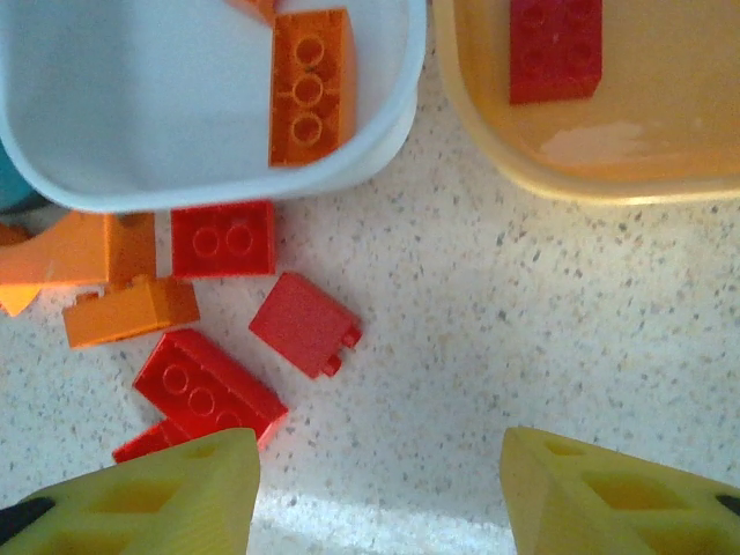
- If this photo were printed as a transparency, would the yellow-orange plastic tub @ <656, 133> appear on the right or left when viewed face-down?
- left
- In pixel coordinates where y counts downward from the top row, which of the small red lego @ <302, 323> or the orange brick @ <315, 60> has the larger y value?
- the small red lego
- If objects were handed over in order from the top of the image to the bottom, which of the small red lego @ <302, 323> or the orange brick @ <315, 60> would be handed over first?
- the orange brick
